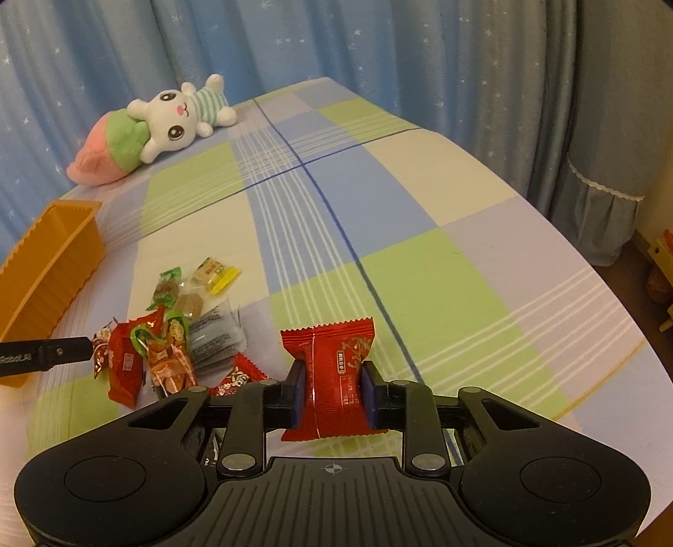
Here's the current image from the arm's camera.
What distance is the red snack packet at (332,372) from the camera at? 5.2 inches
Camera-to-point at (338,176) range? 13.2 inches
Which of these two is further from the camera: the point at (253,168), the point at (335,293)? the point at (253,168)
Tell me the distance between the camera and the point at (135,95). 21.3 inches
